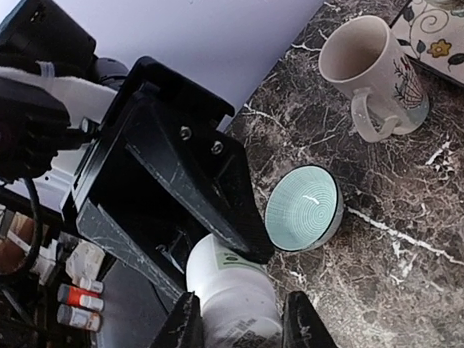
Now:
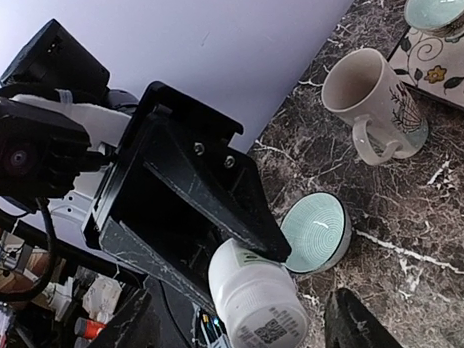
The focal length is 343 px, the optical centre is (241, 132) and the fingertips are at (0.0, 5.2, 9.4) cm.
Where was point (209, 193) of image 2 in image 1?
[192, 185]
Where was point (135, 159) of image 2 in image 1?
[117, 140]
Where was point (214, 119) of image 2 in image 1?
[204, 99]
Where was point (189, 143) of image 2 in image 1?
[175, 127]
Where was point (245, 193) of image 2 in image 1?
[231, 182]
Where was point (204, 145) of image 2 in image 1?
[191, 129]
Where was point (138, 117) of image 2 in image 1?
[124, 94]
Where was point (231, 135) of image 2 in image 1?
[221, 117]
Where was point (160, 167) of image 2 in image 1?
[143, 151]
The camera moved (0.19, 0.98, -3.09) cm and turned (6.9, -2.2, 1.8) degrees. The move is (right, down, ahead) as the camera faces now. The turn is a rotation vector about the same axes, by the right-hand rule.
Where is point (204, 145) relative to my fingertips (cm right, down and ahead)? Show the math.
Same point in image 1: (191, 129)
Lens distortion: small
Corrected for the turn = (191, 129) rotated by (-6.9, 2.2, -1.8) degrees = (205, 172)
Disparity in y = 172 − 145 = 27 px
Pixels from centre = 172 − 132 = 40 px
Depth = (focal length × move down − pixels from centre × move ahead) / disparity = (343 × 0.98 − 40 × (-3.09)) / 27 = (336.14 − (-123.6)) / 27 = 459.74 / 27 = 17.0 cm
Right of the camera = (x − centre x) × depth / focal length = (204 − 241) × 17.0 / 343 = -1.8 cm
Down from the camera = (y − centre y) × depth / focal length = (145 − 132) × 17.0 / 343 = 0.6 cm
From the fingertips = (right, down, depth) − fingertips = (-1.8, 0.6, 17.0) − (0.0, 5.2, 9.4) = (-1.8, -4.6, 7.6) cm
Between the fingers? no
